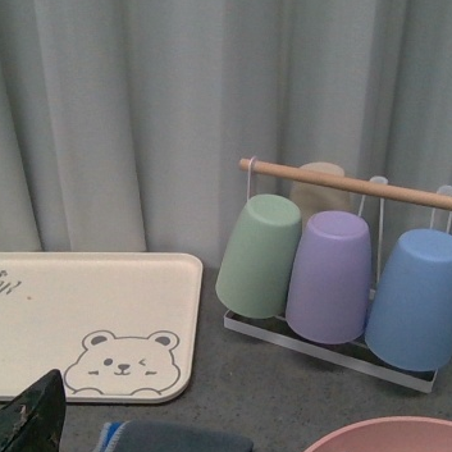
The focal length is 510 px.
forward gap from the fingertips along the tool axis to the pink bowl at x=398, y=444:
15.6 cm.
wrist frame vert delta from the gripper's centerline to the pink bowl:
Down: 19.8 cm.
gripper approach offset of the dish rack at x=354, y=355:
31.9 cm.
gripper lateral delta to the dish rack:
Right: 12.2 cm.
the pink bowl side relative to gripper (left/right):
Right.
